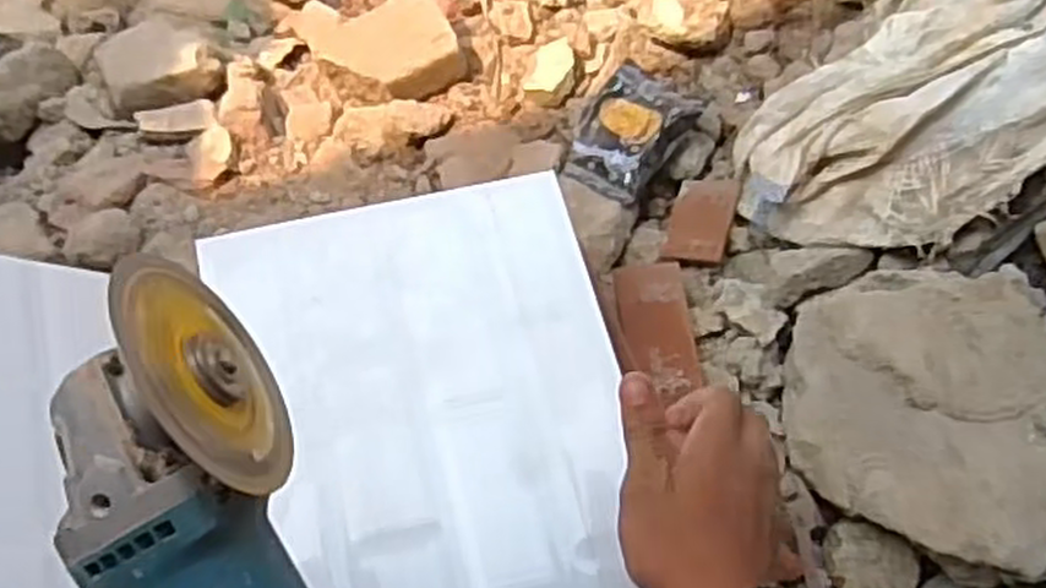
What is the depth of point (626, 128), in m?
0.79
